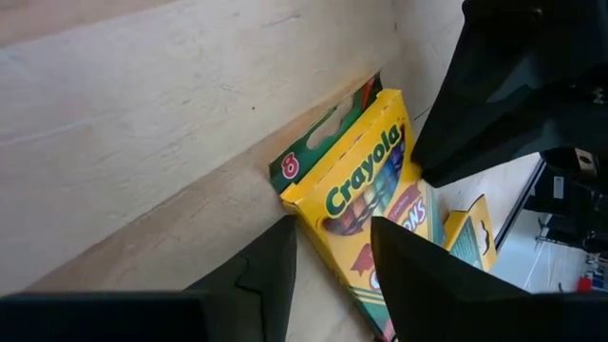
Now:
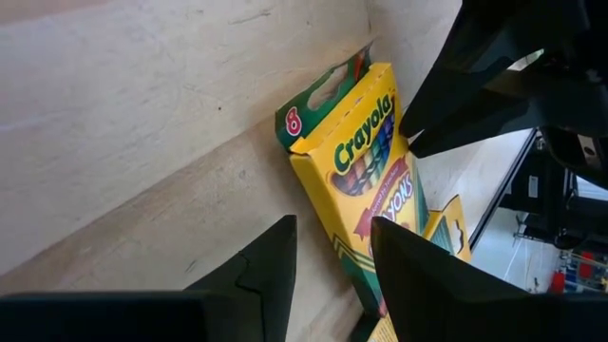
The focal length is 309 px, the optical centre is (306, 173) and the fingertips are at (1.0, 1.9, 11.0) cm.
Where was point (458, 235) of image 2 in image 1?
[484, 236]
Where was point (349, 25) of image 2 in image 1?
[375, 27]
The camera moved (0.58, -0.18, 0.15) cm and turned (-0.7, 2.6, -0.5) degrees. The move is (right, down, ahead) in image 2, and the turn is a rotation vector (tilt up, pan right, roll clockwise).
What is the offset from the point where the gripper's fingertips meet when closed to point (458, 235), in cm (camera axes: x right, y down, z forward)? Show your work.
In image 1: (484, 236)
Lens distortion: small
Without the rotation = (484, 236) rotated by (0.7, -2.6, 0.5) degrees = (465, 232)
Parallax in x = 465 - 458 = 7 px, too small to triangulate
Estimated depth: about 21.6 cm
Right of the camera = (x - centre x) * depth / focal length = (458 - 306) * 21.6 / 309 = 10.6 cm
Down from the camera = (y - centre y) * depth / focal length = (235 - 173) * 21.6 / 309 = 4.3 cm
From the fingertips = (right, down, depth) - fingertips = (10.6, 4.3, 21.6) - (1.0, 1.9, 11.0) = (9.6, 2.4, 10.6) cm
Between the fingers? no
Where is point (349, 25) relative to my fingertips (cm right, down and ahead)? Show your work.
In image 1: (375, 27)
Lens distortion: small
Without the rotation = (375, 27) rotated by (0.7, -2.6, 0.5) degrees = (362, 24)
Parallax in x = 362 - 349 = 13 px
Pixels from centre = 362 - 306 = 56 px
Depth = (focal length * move right - pixels from centre * move ahead) / parallax = (309 * 0.58 - 56 * 0.15) / 13 = (179.22 - 8.4) / 13 = 170.82 / 13 = 13.1 cm
Right of the camera = (x - centre x) * depth / focal length = (349 - 306) * 13.1 / 309 = 1.8 cm
Down from the camera = (y - centre y) * depth / focal length = (25 - 173) * 13.1 / 309 = -6.3 cm
From the fingertips = (right, down, depth) - fingertips = (1.8, -6.3, 13.1) - (1.0, 1.9, 11.0) = (0.8, -8.2, 2.1) cm
Between the fingers? no
